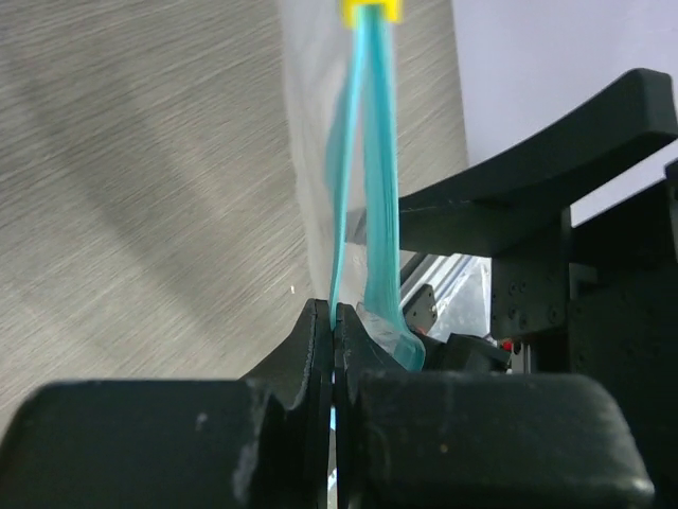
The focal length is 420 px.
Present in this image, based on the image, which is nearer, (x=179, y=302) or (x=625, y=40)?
(x=179, y=302)

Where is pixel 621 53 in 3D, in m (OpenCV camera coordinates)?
(0.306, -0.221, 0.448)

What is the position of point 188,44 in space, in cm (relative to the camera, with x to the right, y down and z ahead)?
(-9.8, -13.7, 26.6)

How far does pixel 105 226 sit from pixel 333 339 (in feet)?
0.683

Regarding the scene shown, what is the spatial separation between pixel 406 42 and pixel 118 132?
31.3cm

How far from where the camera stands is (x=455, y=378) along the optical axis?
0.035 meters

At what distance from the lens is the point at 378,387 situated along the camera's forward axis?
0.034m

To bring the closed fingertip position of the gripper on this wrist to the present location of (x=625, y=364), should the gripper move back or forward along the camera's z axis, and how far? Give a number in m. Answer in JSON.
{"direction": "back", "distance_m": 0.038}

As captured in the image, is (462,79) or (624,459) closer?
(624,459)

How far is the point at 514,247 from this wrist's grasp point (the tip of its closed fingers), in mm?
83

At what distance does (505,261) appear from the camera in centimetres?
17.7

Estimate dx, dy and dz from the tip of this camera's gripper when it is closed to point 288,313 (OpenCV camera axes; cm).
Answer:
(-4.4, 3.4, 23.7)

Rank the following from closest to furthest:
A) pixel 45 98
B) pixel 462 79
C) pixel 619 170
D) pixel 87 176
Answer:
pixel 619 170, pixel 45 98, pixel 87 176, pixel 462 79

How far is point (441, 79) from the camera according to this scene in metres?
0.496

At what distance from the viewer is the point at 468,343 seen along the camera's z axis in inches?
17.61

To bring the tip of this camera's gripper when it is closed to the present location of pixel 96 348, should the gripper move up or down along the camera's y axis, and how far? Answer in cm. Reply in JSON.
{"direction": "down", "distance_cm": 4.0}

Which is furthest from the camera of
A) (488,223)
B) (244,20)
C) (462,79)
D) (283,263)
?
(462,79)

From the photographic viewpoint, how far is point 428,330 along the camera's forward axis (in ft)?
1.928

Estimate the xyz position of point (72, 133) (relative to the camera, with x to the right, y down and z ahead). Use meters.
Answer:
(-0.149, -0.069, 0.229)

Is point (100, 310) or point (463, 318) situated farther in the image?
point (463, 318)

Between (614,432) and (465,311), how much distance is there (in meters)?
0.694

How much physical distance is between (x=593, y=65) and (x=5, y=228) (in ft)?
1.860

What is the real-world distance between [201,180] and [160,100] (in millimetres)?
58

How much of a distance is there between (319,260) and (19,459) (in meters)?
0.373

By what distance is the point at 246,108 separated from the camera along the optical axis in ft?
1.011

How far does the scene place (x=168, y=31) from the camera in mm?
256

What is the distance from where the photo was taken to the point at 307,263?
0.391m
